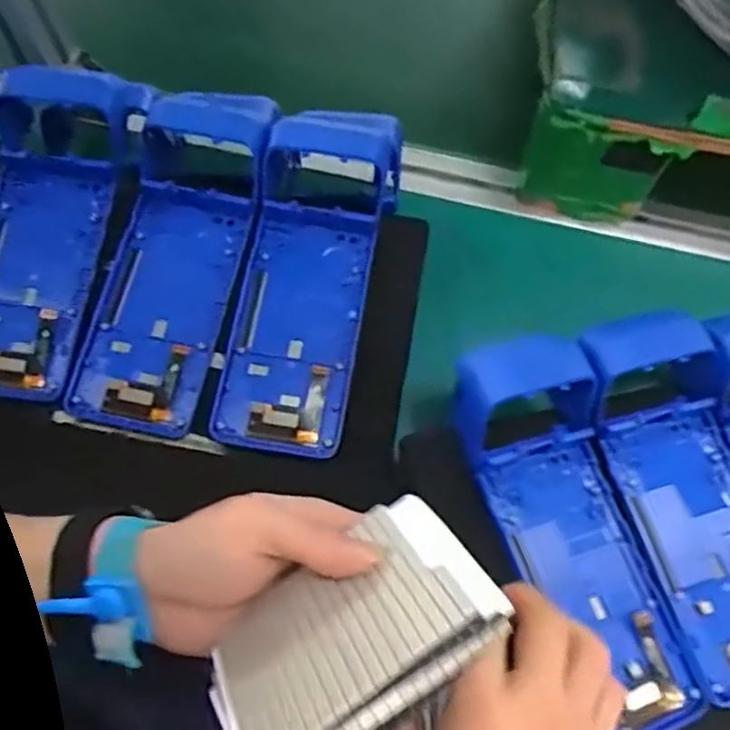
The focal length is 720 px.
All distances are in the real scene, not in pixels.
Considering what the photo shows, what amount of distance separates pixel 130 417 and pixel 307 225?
0.17 m

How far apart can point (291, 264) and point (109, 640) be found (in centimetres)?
26.3

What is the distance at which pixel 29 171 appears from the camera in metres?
0.49

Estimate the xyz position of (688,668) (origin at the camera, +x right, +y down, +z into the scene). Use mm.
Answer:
(183, 172, 405)

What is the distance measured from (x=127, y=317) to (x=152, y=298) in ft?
0.07

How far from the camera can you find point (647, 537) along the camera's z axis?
432mm

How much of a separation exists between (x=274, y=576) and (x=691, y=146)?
36.9 cm

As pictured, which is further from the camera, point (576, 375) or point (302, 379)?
point (302, 379)

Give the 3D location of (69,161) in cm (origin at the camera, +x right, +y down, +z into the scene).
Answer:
(-20.3, -13.9, 49.0)

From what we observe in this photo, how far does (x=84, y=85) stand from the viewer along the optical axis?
19.10 inches

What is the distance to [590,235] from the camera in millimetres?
565

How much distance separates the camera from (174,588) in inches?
12.59

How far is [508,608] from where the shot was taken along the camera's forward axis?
0.920ft

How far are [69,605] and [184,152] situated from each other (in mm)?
352

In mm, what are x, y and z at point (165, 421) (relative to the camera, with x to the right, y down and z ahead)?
(-124, 35, 444)

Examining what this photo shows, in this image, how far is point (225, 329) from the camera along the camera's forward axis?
0.47 m

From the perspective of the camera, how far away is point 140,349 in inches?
18.13

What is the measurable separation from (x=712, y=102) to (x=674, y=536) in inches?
10.51

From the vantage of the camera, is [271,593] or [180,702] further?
[180,702]

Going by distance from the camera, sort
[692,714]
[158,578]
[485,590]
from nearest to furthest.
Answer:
[485,590] < [158,578] < [692,714]

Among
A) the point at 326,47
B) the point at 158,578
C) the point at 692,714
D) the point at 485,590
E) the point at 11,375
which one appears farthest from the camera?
the point at 326,47

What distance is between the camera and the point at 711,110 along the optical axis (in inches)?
17.49

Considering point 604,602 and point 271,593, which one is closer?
point 271,593
